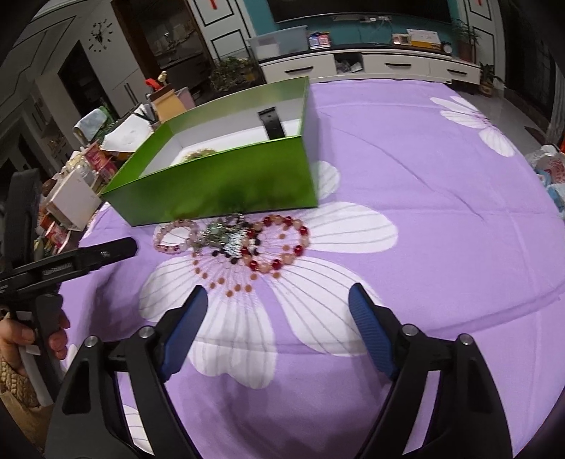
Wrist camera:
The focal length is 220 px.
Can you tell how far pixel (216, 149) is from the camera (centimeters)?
33.3 centimeters

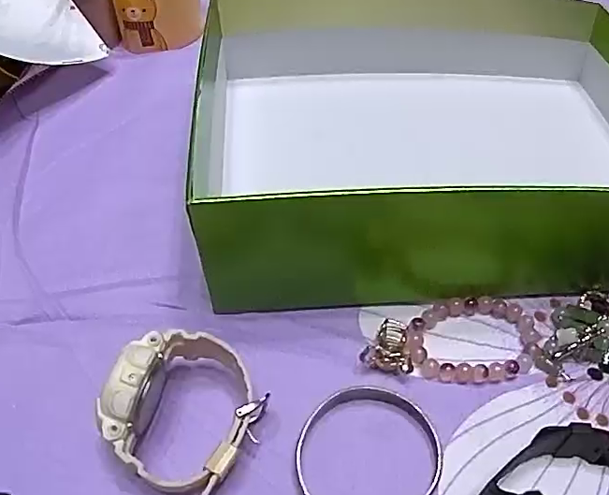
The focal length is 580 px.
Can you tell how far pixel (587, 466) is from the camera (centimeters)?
21.3 centimeters

